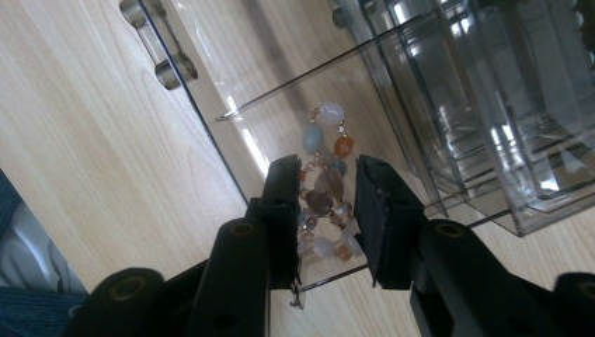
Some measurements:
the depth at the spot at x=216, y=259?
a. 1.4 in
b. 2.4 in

b. 2.4 in

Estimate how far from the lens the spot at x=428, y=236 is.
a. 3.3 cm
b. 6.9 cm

b. 6.9 cm

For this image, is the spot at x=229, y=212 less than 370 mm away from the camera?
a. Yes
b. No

a. Yes

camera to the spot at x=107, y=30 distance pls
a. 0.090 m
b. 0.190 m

b. 0.190 m

